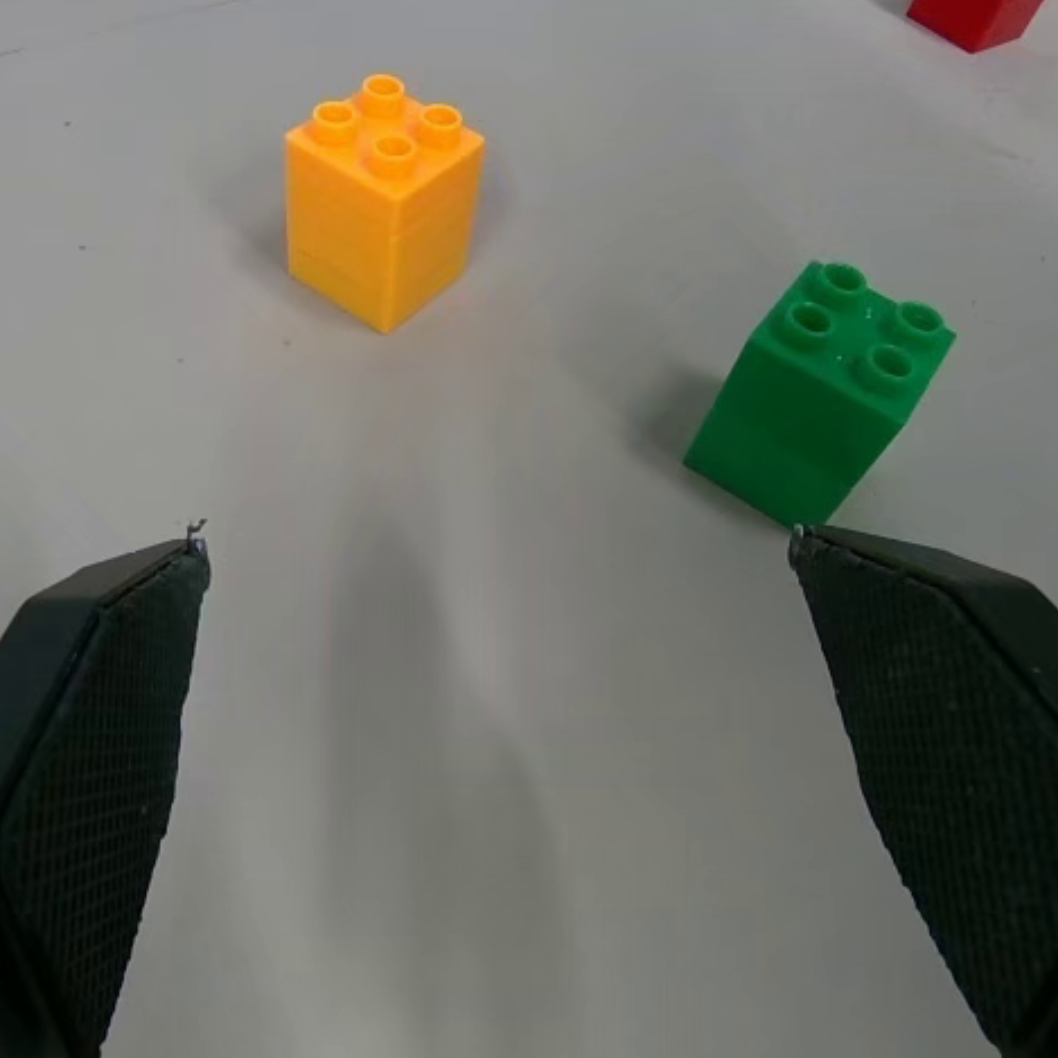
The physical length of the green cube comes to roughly 1.8 inches.
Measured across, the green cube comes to 1.2 inches.
